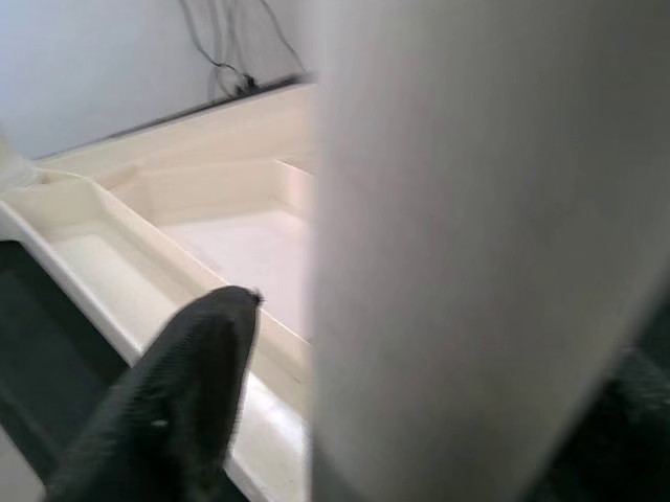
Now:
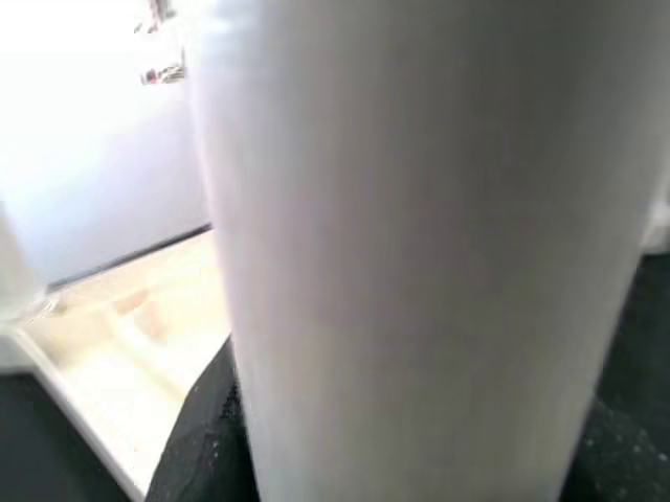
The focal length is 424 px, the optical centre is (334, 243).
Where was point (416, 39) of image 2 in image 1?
out of view
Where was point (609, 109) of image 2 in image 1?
out of view
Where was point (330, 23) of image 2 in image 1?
out of view
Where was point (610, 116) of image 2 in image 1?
out of view
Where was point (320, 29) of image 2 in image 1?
out of view
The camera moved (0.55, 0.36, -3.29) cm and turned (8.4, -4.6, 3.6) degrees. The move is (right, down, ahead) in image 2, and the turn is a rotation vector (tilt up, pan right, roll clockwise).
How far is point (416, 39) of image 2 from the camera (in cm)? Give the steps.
Match in image 1: out of view, so can't triangulate
Depth ≈ 3.7 cm
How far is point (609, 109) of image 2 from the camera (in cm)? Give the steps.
Match in image 1: out of view, so can't triangulate
Depth ≈ 4.1 cm
